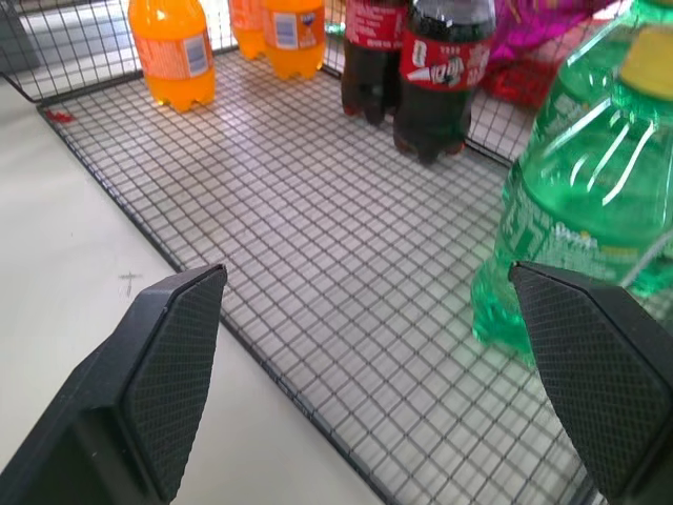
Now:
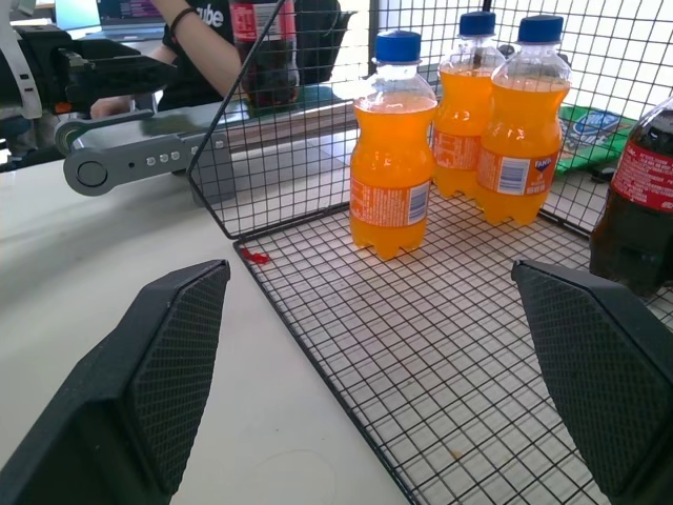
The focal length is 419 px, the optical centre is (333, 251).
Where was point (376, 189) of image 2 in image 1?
[152, 42]
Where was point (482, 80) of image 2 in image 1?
out of view
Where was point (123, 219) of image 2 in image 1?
out of view
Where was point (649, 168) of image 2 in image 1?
[355, 12]
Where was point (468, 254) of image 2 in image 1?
[255, 103]
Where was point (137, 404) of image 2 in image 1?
on the gripper
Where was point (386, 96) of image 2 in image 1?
out of view
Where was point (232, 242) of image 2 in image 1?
[36, 106]
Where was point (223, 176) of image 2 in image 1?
[18, 41]
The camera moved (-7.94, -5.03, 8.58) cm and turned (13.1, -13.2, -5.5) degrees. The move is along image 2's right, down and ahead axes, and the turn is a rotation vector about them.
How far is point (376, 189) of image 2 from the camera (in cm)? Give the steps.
In image 1: (152, 42)
Lens distortion: small
Corrected for the turn = (152, 42) rotated by (-13.1, 13.2, 5.5) degrees = (281, 150)
Disparity in x = 281 - 376 = -95 px
Pixels from centre = 281 - 333 = -52 px
Depth = (focal length · move right - pixels from centre · move ahead) / disparity = (419 · (-7.94) - (-52) · 8.58) / (-95) = (-3326.86 - (-446.16)) / (-95) = -2880.7 / (-95) = 30.3 cm
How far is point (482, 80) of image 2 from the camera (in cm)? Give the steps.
In image 1: out of view, so can't triangulate
Estimated depth ≈ 34.8 cm
